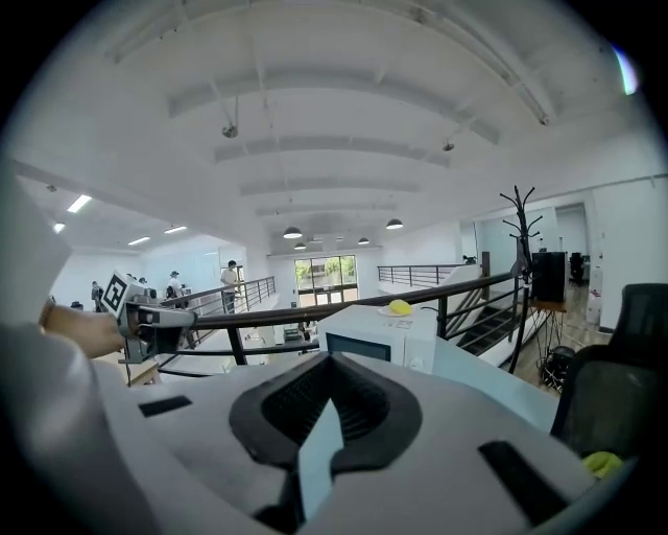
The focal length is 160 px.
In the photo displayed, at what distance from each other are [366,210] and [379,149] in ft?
9.120

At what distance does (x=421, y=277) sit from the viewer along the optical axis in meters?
5.296

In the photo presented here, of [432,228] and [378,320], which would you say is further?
[432,228]

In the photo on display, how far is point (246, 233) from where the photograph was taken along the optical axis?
474.0 cm

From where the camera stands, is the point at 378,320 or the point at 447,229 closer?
the point at 378,320

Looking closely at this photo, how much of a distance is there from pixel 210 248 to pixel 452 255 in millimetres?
7661

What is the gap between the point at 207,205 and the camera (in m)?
2.729

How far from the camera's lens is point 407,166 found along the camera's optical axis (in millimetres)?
3444

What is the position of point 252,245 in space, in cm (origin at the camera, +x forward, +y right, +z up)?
(507.2, -282.0, 91.0)

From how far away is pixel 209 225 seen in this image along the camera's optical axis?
2.777m

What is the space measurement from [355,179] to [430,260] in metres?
3.591

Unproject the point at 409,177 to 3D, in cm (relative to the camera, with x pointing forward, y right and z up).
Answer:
(394.5, 222.3, 275.0)

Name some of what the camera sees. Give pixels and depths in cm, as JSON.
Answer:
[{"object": "corn cob", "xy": [399, 308], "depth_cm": 60.3}]

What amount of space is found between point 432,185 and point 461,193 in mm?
1126

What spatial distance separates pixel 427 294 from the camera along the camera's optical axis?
3.076 ft

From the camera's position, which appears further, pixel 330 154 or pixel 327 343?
pixel 330 154

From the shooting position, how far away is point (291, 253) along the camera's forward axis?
7167 millimetres

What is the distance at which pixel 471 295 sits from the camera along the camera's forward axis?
8.953ft
